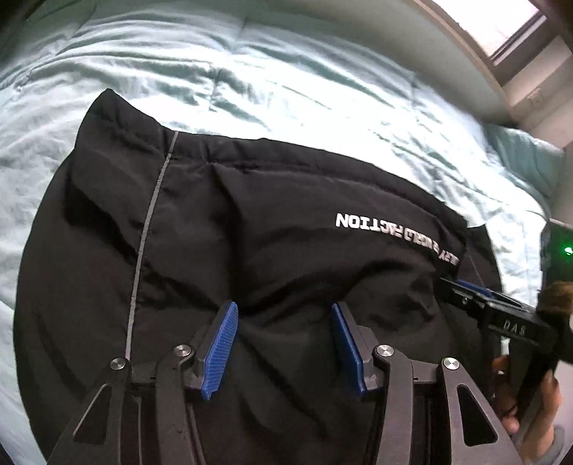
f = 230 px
Report the depth value at the spot near <276, 260>. Give it in centimetres.
Answer:
13.5 centimetres
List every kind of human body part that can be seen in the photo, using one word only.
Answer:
Hand
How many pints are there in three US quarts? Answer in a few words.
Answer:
Six US pints
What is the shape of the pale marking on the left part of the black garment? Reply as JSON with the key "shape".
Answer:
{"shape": "long thin line"}
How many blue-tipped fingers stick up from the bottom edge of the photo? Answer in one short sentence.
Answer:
There are two blue-tipped fingers.
